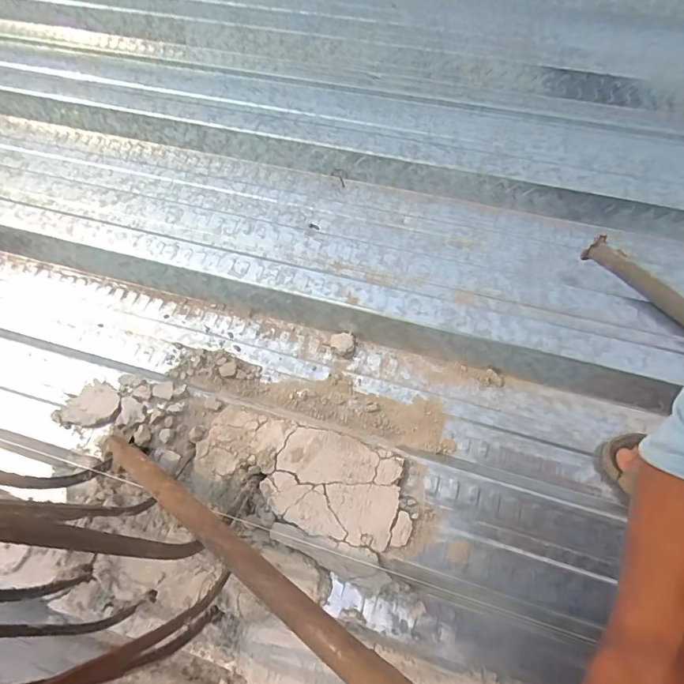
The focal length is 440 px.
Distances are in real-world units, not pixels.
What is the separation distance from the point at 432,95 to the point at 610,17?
1.501 ft

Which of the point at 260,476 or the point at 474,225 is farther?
the point at 474,225

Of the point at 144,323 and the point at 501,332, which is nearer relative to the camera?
the point at 501,332

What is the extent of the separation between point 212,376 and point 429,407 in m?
0.34

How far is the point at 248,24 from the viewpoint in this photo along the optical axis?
1.04 m

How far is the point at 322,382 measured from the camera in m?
0.70

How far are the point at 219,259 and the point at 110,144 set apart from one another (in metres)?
0.46

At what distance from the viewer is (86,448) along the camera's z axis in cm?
61.2

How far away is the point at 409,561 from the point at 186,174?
2.680 feet

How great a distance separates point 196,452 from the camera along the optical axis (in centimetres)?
59.5

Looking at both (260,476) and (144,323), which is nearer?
(260,476)

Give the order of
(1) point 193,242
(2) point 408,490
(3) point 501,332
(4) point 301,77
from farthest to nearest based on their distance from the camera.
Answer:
1. (4) point 301,77
2. (1) point 193,242
3. (3) point 501,332
4. (2) point 408,490

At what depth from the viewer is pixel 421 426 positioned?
661 mm

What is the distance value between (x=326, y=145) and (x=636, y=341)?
62.6 centimetres

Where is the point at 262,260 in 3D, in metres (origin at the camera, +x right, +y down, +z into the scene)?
(-0.134, -0.138, 0.747)

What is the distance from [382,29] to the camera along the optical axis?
39.29 inches

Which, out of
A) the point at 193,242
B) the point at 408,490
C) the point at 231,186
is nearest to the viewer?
the point at 408,490

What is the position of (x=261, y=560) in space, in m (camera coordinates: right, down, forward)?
(-0.073, 0.199, 0.403)

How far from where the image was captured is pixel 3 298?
812 millimetres

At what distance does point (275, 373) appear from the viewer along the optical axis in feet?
2.34

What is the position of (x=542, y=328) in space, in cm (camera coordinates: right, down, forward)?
(30.0, -2.0, 66.3)

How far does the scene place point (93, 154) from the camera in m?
0.95

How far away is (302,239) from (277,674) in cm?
61.8
